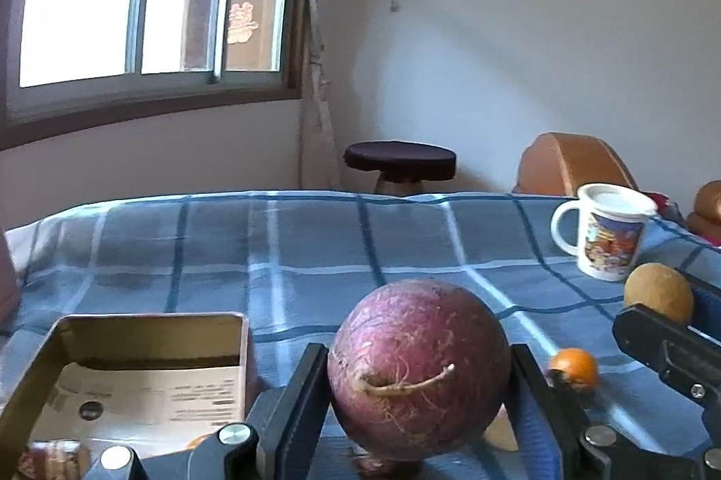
Input: If the wrist camera rolled 180 degrees about its lens axis, on which side of the big round purple fruit located at <418, 369> would the mug located at <605, 229> appear, left or right?
Output: left
Input: Suppose a detector swapped the horizontal pixel positions of the big round purple fruit located at <418, 369> and the mug located at <605, 229>, with x growing rightward. Would the x-value it gives the mug located at <605, 229> be too large or too small?
Output: too small
Input: If the photo were read like a map with north at the top, which of the mug located at <605, 229> or the big round purple fruit located at <418, 369> would be further south?
Output: the big round purple fruit
